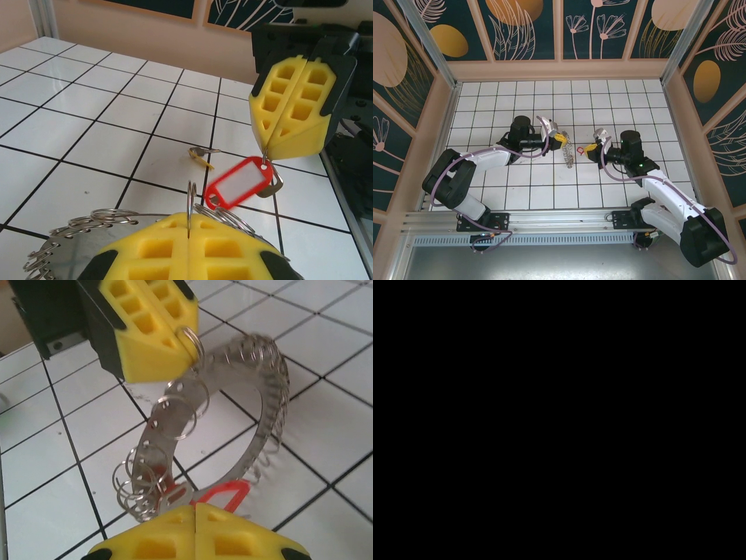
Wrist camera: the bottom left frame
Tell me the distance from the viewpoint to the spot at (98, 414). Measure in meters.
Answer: 0.388m.
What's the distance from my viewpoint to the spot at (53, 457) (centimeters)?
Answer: Somewhere near 35.7cm.
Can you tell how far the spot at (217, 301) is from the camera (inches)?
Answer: 19.9in from the camera.
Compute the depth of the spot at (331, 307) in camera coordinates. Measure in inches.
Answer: Depth: 16.0in.
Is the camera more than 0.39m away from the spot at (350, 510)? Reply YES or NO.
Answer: NO
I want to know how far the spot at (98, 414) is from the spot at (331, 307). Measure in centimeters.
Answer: It comes to 38.1cm.
